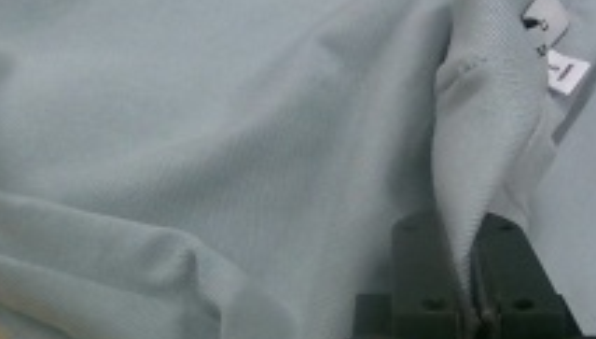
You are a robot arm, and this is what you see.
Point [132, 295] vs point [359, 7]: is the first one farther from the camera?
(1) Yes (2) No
2
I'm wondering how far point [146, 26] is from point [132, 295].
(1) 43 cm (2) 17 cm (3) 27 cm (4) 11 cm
4
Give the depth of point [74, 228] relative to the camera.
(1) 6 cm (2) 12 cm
2
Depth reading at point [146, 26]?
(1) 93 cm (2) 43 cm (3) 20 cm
3
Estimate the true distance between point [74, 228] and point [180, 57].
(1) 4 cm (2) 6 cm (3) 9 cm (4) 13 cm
3
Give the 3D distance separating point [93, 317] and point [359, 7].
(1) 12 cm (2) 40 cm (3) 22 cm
1
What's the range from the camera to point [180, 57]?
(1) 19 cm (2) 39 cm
1
